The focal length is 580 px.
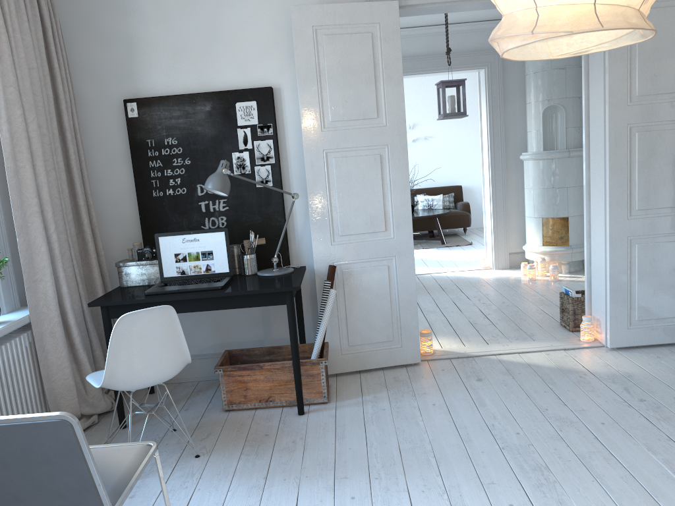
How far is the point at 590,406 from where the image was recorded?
3.14m

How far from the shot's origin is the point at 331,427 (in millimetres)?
3154

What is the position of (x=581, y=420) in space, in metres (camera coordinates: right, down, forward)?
(1.25, 0.80, 2.99)

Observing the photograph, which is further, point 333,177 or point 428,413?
point 333,177

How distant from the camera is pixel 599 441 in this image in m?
2.78

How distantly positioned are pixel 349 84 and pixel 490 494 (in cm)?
245

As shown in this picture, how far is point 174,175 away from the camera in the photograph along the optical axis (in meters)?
3.78

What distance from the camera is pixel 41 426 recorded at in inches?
62.1

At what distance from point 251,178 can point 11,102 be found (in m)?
1.39

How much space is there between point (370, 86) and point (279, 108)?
0.60 metres

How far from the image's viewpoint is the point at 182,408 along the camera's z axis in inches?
141

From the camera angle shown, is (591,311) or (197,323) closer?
(197,323)

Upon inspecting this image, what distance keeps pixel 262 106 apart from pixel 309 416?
6.35 feet

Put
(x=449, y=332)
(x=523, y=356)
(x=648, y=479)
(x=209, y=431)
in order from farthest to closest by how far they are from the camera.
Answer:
(x=449, y=332)
(x=523, y=356)
(x=209, y=431)
(x=648, y=479)

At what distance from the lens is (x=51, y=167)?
327cm

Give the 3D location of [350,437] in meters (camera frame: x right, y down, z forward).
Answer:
(0.07, 0.90, 3.01)

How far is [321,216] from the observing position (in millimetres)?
3715

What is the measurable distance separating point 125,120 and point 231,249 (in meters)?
1.10

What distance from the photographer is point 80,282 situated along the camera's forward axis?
3.46 m

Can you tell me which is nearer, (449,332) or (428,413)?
(428,413)

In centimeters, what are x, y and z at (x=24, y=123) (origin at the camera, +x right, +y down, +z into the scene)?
(-162, -73, 303)

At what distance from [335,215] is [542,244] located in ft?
11.6

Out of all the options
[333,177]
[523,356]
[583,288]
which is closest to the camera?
[333,177]
